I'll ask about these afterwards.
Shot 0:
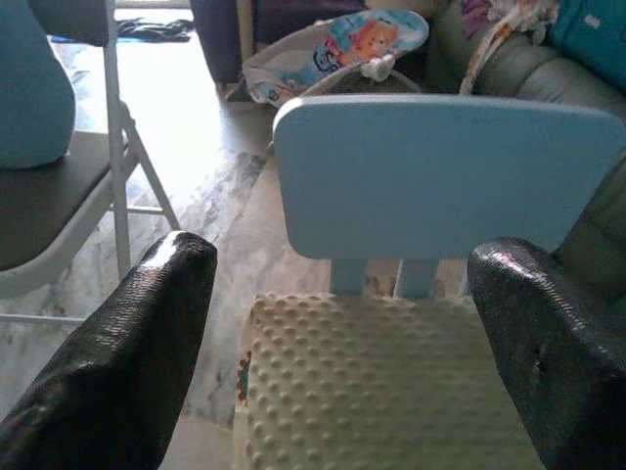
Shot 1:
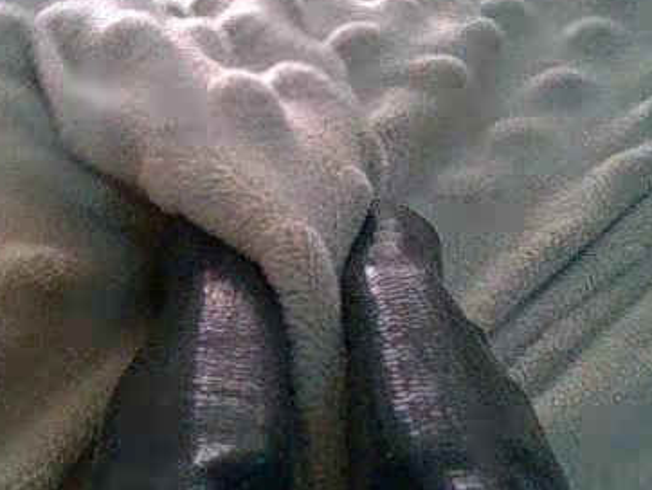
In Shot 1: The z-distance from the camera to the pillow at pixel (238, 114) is 9 cm.
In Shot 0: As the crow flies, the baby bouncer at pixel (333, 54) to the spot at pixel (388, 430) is 126 cm.
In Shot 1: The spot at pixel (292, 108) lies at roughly 9 cm from the camera.
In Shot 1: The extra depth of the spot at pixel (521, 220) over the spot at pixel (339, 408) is 4 cm.
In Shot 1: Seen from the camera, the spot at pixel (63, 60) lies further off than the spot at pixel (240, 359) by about 3 cm.
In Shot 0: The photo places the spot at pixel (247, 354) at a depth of 46 cm.
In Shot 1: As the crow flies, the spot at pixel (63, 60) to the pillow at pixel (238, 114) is 3 cm.
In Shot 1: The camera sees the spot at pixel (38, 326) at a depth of 8 cm.
